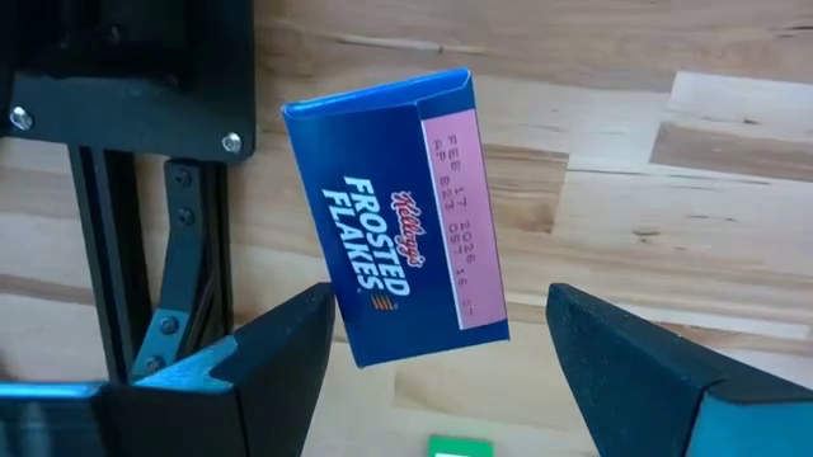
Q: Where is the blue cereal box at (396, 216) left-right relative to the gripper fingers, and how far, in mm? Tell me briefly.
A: 13 millimeters to the left, more or less.
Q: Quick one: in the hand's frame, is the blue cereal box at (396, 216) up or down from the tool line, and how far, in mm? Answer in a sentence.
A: That's 27 millimeters up, gripper frame.
